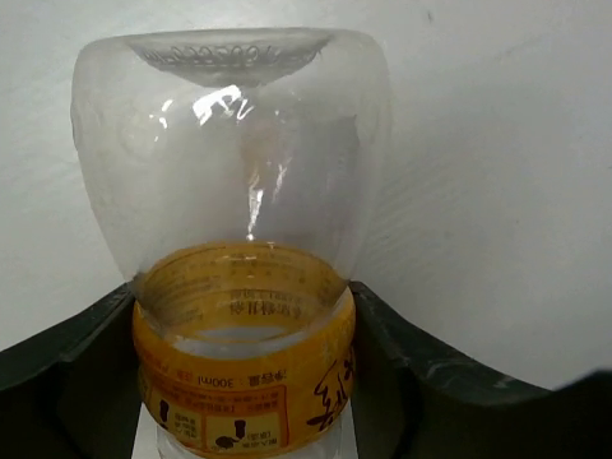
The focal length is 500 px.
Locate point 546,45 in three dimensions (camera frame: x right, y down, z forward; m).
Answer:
(0.088, -0.068, 0.191)

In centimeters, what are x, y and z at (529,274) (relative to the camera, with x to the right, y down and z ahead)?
(8.9, 1.8, 20.6)

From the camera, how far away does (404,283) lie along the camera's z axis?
7.96 inches

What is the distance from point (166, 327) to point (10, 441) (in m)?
0.048

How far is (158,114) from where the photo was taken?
18.4cm

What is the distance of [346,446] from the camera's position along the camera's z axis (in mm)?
213

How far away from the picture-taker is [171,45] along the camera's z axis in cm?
17.9

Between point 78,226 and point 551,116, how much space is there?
18.5cm

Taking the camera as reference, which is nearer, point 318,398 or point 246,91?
point 318,398

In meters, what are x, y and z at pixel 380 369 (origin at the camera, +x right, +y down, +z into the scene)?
(0.014, 0.026, 0.093)

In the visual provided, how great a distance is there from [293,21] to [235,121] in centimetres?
4.2

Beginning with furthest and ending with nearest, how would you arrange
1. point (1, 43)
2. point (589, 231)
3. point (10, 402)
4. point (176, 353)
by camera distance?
point (589, 231)
point (1, 43)
point (176, 353)
point (10, 402)

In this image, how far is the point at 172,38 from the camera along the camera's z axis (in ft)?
0.584

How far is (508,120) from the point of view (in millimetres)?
194

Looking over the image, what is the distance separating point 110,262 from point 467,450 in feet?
0.544

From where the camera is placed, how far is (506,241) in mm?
203

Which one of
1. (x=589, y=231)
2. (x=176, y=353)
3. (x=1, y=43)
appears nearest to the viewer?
(x=176, y=353)

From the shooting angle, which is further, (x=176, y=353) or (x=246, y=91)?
(x=246, y=91)

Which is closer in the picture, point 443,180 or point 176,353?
point 176,353

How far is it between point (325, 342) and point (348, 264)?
0.286ft

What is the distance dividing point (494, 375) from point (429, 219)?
122 mm

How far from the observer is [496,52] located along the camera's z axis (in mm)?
190

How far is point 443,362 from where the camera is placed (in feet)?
0.281
